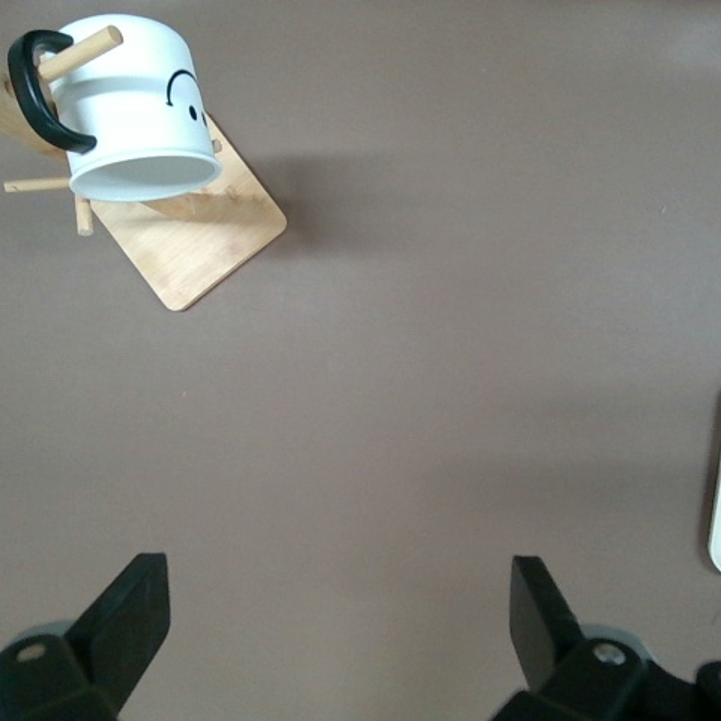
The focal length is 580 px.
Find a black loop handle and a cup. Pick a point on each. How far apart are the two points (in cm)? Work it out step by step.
Black loop handle: pixel (35, 41), depth ≈ 30.2 cm
Cup: pixel (128, 126), depth ≈ 32.8 cm
Offset across the image ≈ 5.1 cm
Depth offset = 32.8 − 30.2 = 2.6 cm
Total distance = √(offset across the image² + depth offset²) = √(5.1² + 2.6²) = 5.7 cm
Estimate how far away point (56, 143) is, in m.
0.317
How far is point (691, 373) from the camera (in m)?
0.611
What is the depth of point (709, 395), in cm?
61.1
